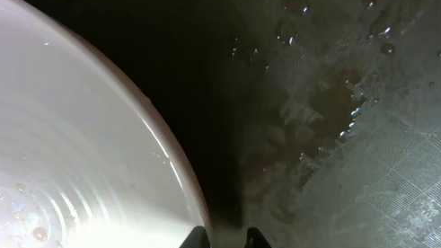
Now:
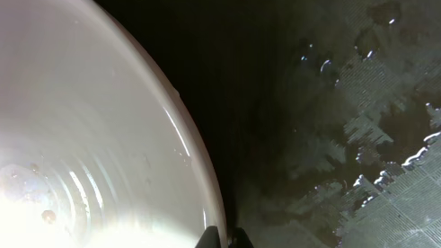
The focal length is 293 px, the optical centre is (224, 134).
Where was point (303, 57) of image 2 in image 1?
[234, 49]
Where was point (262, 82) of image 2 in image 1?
[200, 76]
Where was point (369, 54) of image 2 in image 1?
[290, 41]
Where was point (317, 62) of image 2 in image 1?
[246, 53]
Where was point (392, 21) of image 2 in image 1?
[305, 9]
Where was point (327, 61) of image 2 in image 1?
[255, 50]
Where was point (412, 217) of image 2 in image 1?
[352, 185]
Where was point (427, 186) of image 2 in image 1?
[359, 156]
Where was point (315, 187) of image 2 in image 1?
[263, 169]
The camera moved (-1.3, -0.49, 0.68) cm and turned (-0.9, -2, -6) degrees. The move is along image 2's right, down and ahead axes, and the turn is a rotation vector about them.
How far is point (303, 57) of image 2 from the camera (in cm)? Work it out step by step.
In image 1: (234, 49)
Lens distortion: small
With the camera's turn undone = (234, 49) rotated by (0.9, 2, 6) degrees = (253, 46)
Disparity in x = 253 - 303 = -50 px
Pixels from centre = 253 - 224 = 29 px
Depth = (focal length × move right - pixels from centre × move ahead) / disparity = (293 × (-1.3) - 29 × 0.68) / (-50) = (-380.9 - 19.72) / (-50) = -400.62 / (-50) = 8.0 cm
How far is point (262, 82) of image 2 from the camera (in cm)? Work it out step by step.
In image 1: (200, 76)
Lens distortion: small
With the camera's turn undone = (200, 76) rotated by (0.9, 2, 6) degrees = (217, 70)
Disparity in x = 217 - 262 = -45 px
Pixels from centre = 217 - 224 = -7 px
Depth = (focal length × move right - pixels from centre × move ahead) / disparity = (293 × (-1.3) - (-7) × 0.68) / (-45) = (-380.9 - (-4.76)) / (-45) = -376.14 / (-45) = 8.4 cm
